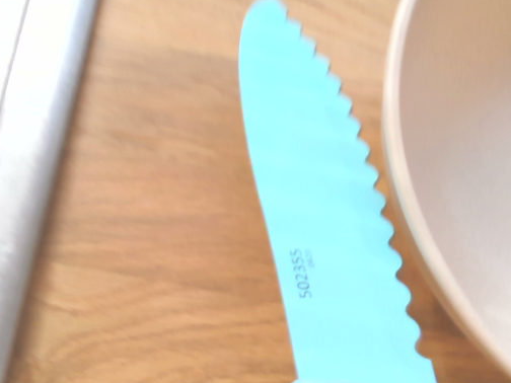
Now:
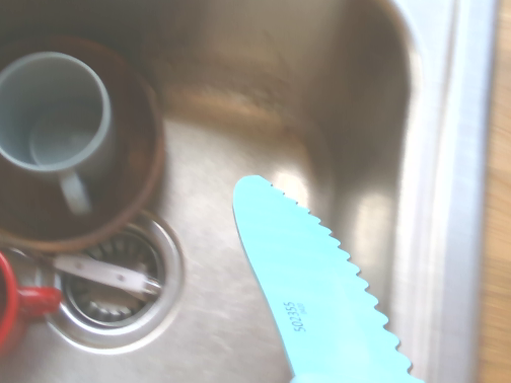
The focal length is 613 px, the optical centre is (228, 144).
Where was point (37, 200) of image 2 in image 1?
out of view
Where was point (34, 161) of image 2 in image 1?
out of view
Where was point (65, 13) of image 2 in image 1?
out of view
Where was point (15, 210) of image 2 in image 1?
out of view
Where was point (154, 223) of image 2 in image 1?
out of view
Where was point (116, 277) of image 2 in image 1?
out of view
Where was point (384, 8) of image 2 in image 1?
out of view
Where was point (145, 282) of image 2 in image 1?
out of view
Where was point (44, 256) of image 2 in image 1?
out of view
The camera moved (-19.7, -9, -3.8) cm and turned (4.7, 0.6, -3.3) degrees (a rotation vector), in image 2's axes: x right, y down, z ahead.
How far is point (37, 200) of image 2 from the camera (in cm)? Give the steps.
Match in image 1: out of view, so can't triangulate
Estimated depth: about 47.8 cm
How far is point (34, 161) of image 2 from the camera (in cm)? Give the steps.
Match in image 1: out of view, so can't triangulate
Estimated depth: about 49.6 cm
